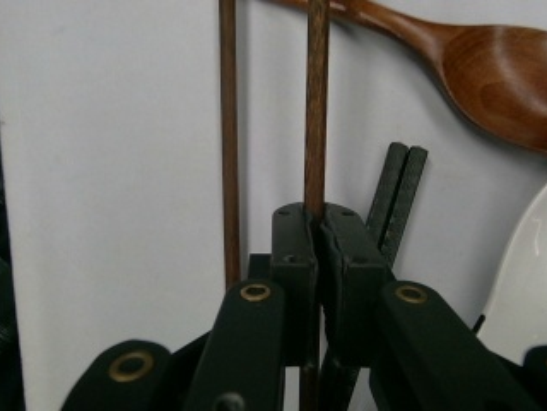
Input: Estimate depth: pixel (462, 242). I need it in cm. Number only.
Output: 11.8
Input: How far apart, point to point, are pixel (108, 137) and the wooden spoon at (537, 88) in cm? Number only.
Output: 14.6
Input: Depth of pixel (55, 350) from the viewer in cm? Number only.
Output: 12.5
Input: Which one's further back, the wooden spoon at (537, 88) or pixel (187, 50)?
Output: pixel (187, 50)
Input: depth of pixel (293, 122)
I need it in cm. Number only.
Output: 13.4
Input: how much further back is pixel (277, 131) compared to pixel (303, 279)
I need it in cm. Number only.
Output: 6.2
Input: Is pixel (108, 137) at less than 21 cm from the camera? Reply YES or NO.
Output: YES
